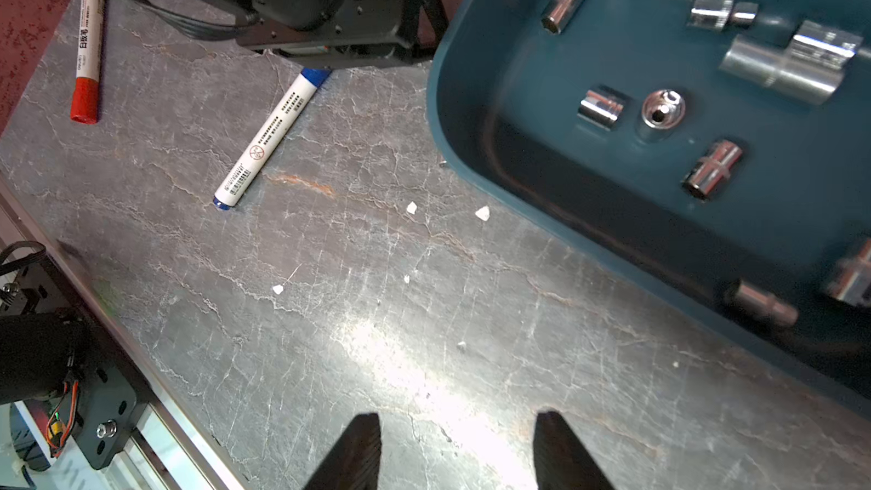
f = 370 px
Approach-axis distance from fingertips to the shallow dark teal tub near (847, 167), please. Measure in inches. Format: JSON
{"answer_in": 4.3}
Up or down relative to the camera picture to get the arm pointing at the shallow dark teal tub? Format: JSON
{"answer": "up"}
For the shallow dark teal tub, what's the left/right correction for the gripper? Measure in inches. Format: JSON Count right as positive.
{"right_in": 7.5}
